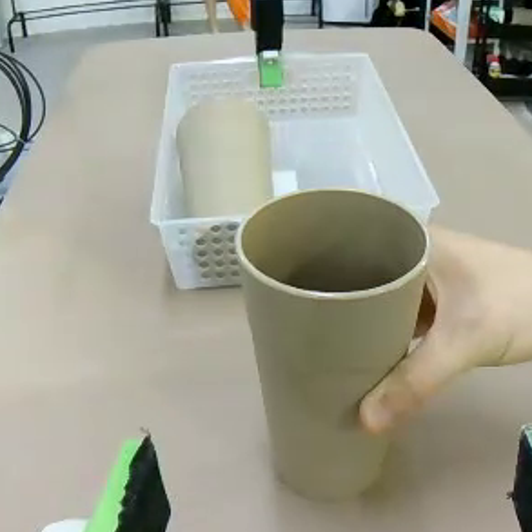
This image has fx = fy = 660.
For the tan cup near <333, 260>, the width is 6.8 cm.
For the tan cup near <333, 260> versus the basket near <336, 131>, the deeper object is the basket.
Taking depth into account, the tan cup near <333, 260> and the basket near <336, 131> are 42.7 cm apart.
